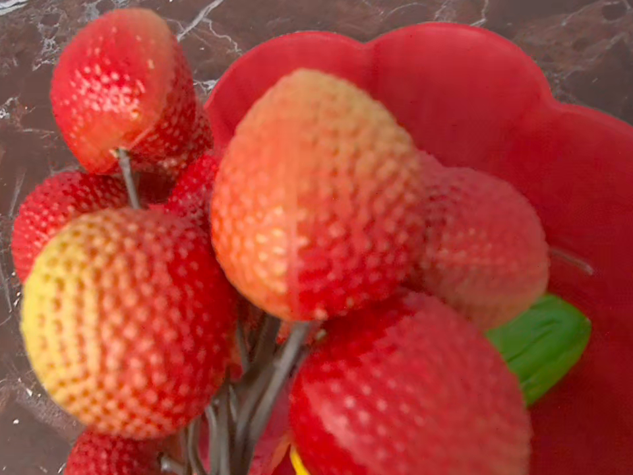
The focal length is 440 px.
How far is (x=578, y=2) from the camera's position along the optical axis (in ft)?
0.962

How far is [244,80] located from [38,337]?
20.3 cm

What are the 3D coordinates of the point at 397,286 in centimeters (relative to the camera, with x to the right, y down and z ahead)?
(1.3, 0.8, 8.0)

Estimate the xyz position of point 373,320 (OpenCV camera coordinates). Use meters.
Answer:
(0.009, 0.013, 0.079)

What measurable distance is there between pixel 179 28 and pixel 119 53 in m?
0.253

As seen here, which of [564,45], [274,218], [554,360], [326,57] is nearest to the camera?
[274,218]

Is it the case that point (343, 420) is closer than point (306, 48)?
Yes

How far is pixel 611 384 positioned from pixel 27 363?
0.963 ft

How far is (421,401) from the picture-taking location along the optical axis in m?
0.073

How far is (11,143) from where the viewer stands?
309 mm

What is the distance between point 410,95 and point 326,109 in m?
0.185

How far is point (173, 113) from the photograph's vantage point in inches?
4.33

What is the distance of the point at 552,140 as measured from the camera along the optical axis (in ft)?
0.721

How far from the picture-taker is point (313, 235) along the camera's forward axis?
2.67 inches

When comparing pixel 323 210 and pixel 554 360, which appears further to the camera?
pixel 554 360

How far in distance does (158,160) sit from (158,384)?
6.5 centimetres

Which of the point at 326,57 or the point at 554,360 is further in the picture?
the point at 326,57

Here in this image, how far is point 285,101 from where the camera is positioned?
0.073 metres

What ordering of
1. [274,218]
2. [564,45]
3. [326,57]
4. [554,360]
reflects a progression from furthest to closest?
1. [564,45]
2. [326,57]
3. [554,360]
4. [274,218]

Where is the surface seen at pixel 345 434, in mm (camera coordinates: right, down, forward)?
(4, 29, 73)

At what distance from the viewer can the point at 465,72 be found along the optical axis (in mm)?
234

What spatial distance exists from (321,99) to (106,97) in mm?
60

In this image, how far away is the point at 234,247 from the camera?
7.1 cm
